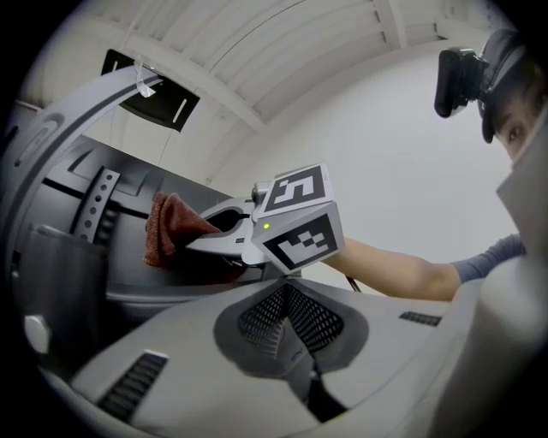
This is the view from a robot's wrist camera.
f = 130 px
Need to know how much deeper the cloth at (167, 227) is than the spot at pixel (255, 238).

2.5 cm

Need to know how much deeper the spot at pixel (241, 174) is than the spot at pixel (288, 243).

105.9 cm

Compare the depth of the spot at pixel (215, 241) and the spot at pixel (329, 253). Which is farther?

the spot at pixel (215, 241)

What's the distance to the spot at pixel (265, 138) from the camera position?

103.6 cm

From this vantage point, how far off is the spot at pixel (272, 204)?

9.5 cm

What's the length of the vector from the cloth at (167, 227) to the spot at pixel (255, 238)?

9.9 cm

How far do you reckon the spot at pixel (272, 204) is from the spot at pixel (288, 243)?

3.1 cm

